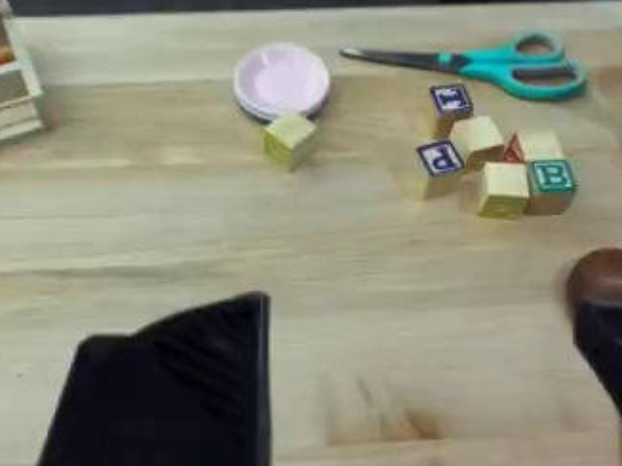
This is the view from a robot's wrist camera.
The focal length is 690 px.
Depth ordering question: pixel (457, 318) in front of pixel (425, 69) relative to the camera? yes
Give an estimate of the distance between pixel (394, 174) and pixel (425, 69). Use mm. roughly 123 mm
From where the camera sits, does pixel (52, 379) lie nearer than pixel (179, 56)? yes
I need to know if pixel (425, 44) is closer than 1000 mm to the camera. yes
